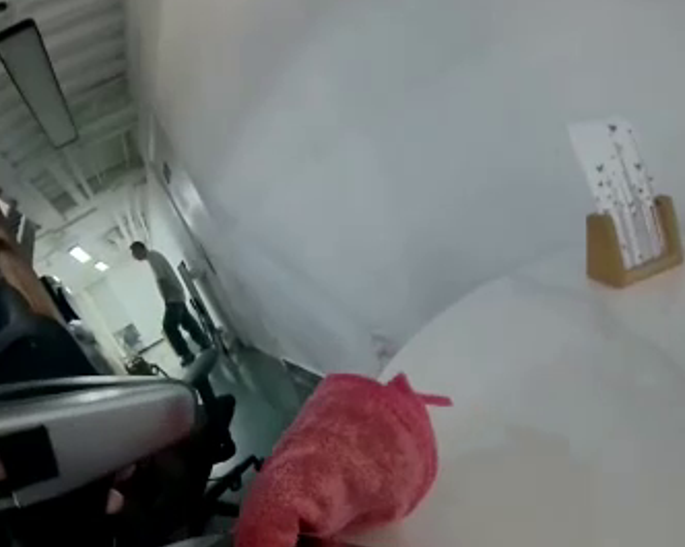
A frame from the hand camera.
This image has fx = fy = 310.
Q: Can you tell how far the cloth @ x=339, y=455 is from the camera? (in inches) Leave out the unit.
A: 3.7
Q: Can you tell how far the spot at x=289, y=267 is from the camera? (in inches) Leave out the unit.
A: 59.2
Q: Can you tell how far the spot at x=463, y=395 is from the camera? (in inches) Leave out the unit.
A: 7.9
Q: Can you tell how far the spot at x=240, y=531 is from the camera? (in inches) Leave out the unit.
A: 2.7
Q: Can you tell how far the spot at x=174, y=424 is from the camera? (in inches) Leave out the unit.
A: 3.8
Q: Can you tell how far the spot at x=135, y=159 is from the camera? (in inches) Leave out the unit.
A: 133.6
